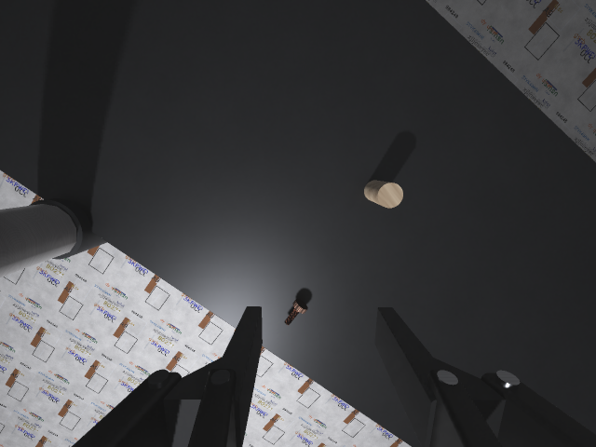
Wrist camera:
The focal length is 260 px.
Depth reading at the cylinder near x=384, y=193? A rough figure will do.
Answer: 307 mm
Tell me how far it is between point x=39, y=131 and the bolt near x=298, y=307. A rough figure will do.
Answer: 451 mm
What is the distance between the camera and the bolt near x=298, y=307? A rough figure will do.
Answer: 390 mm
